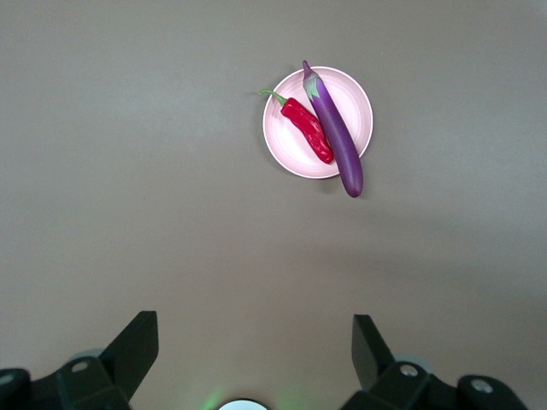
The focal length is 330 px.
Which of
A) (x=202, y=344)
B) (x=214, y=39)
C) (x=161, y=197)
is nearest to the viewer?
(x=214, y=39)

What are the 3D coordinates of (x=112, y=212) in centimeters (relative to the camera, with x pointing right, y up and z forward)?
(-33.1, -0.7, 66.6)

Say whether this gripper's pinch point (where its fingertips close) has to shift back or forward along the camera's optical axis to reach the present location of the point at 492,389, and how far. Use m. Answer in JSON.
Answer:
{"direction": "back", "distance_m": 0.071}

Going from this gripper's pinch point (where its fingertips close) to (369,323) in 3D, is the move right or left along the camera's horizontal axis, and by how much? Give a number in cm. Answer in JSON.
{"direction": "right", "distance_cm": 5.1}

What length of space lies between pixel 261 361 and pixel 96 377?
0.666 meters

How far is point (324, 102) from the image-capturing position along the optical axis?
564 mm

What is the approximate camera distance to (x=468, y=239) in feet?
2.126

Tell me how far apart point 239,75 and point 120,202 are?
1.130 ft

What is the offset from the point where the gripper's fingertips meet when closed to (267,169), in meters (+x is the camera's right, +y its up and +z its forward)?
(-0.007, 0.138, 0.478)

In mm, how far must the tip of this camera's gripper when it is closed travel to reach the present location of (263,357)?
596

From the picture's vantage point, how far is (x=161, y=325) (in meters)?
0.701

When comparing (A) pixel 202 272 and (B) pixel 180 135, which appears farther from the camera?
(A) pixel 202 272

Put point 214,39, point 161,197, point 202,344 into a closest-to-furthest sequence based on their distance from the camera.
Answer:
point 214,39 < point 161,197 < point 202,344

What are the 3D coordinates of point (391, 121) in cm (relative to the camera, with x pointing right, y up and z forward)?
(21.7, 16.4, 62.0)

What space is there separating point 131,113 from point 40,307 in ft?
1.514

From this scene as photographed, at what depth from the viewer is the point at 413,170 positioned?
2.075 feet

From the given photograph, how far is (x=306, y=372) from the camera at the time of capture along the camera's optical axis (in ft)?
2.312

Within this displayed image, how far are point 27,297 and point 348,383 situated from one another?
710 mm

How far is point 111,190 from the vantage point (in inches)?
25.97

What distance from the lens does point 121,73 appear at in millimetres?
623

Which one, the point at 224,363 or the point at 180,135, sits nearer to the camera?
the point at 180,135

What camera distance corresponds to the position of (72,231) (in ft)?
2.217

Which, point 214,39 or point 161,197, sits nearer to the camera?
point 214,39

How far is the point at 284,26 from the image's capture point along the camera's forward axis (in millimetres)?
600

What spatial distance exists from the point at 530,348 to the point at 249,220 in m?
0.632

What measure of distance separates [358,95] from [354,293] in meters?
0.386

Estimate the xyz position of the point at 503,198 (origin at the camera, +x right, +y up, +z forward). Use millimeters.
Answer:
(439, 20, 633)
